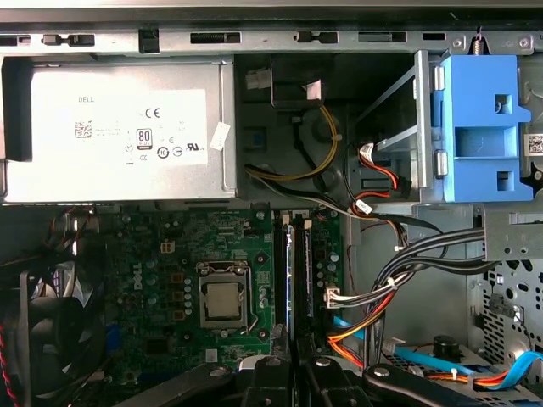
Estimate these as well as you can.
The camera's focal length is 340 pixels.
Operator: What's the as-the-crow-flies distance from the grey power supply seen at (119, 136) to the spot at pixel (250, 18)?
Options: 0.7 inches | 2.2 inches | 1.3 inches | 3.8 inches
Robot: 3.8 inches
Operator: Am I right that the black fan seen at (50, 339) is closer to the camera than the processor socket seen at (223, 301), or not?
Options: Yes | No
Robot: Yes
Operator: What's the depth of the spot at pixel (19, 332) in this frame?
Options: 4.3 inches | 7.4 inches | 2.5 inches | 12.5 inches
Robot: 7.4 inches
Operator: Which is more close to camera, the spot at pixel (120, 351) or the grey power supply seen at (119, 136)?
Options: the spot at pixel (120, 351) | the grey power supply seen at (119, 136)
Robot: the grey power supply seen at (119, 136)
